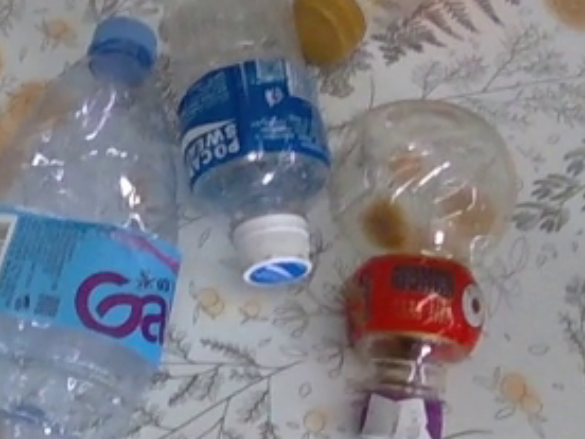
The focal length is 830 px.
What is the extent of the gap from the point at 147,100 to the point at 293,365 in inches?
5.37

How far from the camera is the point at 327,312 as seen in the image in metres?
0.38

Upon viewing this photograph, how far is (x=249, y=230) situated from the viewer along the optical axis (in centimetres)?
34.6

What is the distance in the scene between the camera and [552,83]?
1.589 ft

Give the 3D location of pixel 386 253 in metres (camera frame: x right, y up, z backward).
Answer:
(0.038, -0.014, -0.355)

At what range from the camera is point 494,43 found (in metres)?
0.49

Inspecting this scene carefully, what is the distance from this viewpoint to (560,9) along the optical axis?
51.5 cm

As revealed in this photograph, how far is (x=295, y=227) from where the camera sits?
13.63 inches

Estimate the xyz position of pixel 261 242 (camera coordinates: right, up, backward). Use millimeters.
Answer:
(-13, -9, -342)

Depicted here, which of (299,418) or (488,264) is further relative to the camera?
(488,264)

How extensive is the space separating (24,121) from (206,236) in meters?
0.10

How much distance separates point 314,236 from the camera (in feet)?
1.31

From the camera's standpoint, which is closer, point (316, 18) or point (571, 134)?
point (316, 18)

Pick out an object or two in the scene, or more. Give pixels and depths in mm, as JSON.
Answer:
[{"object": "plastic bottles", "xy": [56, 287], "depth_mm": 302}]

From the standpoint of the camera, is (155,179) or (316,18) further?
(316,18)

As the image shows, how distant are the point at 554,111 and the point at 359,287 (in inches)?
7.39

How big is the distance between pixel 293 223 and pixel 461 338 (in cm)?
7.9

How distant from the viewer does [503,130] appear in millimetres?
458
